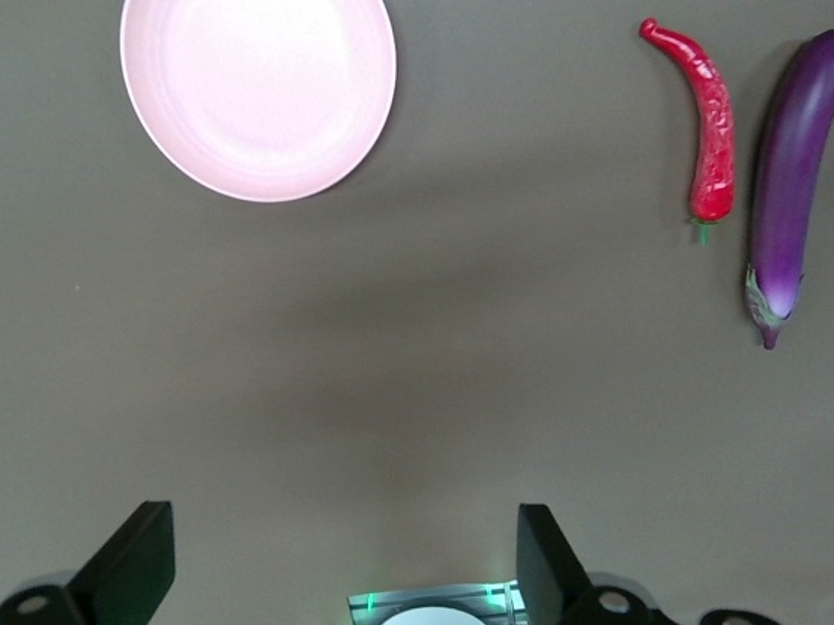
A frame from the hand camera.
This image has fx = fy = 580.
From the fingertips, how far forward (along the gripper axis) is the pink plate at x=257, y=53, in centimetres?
28.6 centimetres.
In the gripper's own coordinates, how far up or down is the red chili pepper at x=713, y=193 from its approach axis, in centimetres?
Up: 11.7 centimetres.
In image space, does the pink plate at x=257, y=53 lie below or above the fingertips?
Above.
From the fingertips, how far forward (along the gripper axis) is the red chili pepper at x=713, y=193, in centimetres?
29.2 centimetres.
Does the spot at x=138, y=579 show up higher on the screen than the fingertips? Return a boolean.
False.
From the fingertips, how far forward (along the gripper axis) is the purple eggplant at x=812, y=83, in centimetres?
25.9 centimetres.
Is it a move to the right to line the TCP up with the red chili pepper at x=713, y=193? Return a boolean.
True
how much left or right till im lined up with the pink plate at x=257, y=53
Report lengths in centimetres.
Left: 8.4 centimetres.
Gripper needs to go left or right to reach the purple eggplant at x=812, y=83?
Right.
